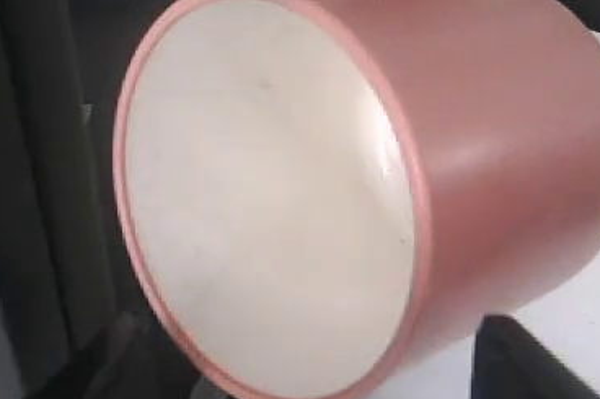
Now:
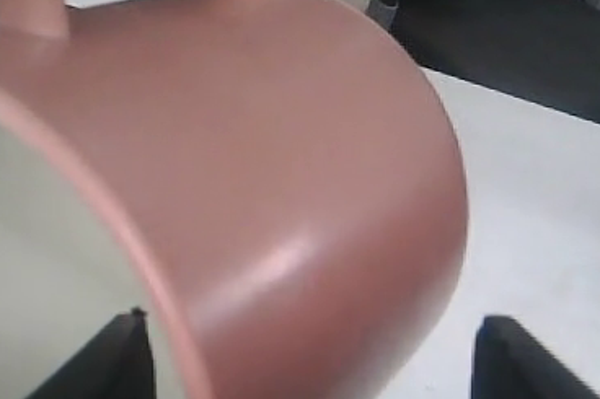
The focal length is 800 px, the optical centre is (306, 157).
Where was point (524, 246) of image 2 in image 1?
out of view
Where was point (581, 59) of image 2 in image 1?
out of view
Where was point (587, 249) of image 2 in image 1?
out of view
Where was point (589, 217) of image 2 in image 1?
out of view
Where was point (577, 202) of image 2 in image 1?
out of view
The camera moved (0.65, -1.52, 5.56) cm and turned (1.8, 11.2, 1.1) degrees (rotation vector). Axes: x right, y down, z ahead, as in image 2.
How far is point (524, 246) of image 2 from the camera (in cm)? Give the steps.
In image 1: out of view, so can't triangulate
Depth by eye ~ 48.7 cm
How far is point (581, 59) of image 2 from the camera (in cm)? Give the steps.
In image 1: out of view, so can't triangulate
Depth by eye ~ 139.8 cm
